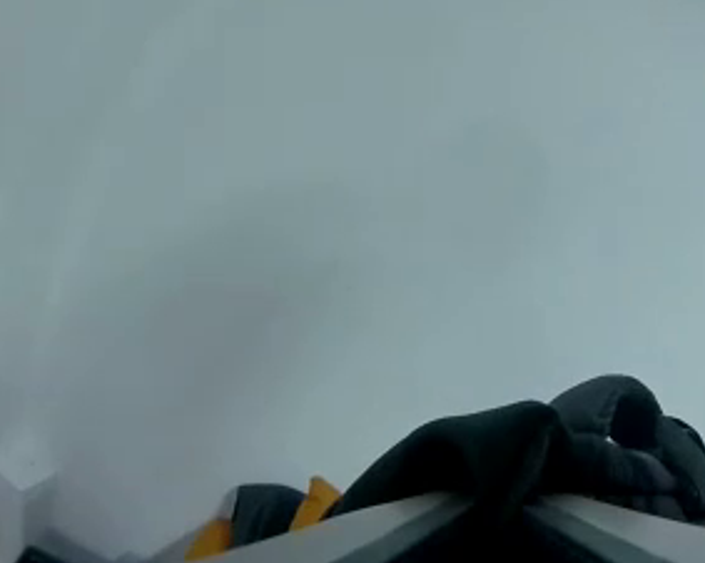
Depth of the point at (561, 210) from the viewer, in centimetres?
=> 61.2 cm
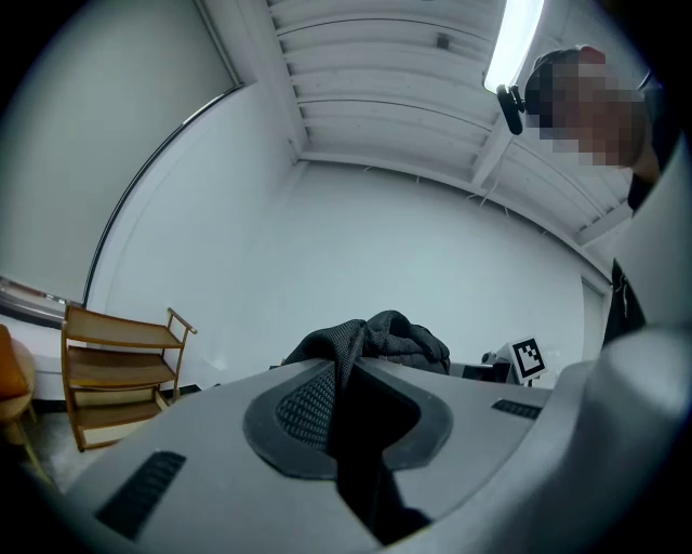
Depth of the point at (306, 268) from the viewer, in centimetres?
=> 128.9 cm
